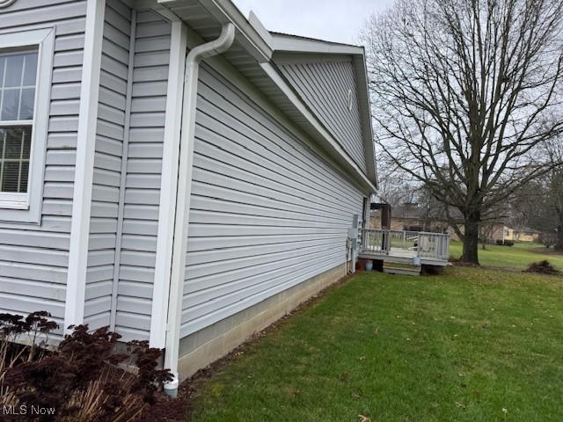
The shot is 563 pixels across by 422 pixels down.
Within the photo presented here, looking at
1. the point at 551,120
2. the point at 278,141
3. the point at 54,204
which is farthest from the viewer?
the point at 551,120

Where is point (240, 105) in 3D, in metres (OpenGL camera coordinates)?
(-0.47, 1.22, -4.48)

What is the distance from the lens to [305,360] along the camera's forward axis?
4.45 metres

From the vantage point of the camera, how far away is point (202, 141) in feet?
12.0

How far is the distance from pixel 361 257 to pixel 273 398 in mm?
11719

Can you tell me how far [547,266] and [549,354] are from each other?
44.6ft

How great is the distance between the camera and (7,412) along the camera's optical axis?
190 centimetres

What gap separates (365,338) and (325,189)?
4.45 meters

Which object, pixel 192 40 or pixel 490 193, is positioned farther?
pixel 490 193

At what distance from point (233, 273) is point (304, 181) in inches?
130

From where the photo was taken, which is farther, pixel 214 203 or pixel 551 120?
pixel 551 120

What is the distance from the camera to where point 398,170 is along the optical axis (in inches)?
803

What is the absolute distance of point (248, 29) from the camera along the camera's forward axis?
3426 mm

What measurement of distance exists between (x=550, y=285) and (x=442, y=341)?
9.28 metres

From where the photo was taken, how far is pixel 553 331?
658 centimetres

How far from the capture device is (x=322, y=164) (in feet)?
29.0

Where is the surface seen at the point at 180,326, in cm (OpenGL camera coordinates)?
(-88, -102, -341)

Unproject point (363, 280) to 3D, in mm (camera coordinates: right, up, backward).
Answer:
(2500, -2099, -11812)

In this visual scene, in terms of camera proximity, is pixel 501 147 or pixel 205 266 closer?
pixel 205 266

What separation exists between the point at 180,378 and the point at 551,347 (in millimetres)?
5237

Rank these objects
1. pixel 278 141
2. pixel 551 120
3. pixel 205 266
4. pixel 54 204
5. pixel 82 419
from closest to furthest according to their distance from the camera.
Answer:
pixel 82 419
pixel 54 204
pixel 205 266
pixel 278 141
pixel 551 120

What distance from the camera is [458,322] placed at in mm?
6867

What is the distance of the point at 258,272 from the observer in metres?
5.34
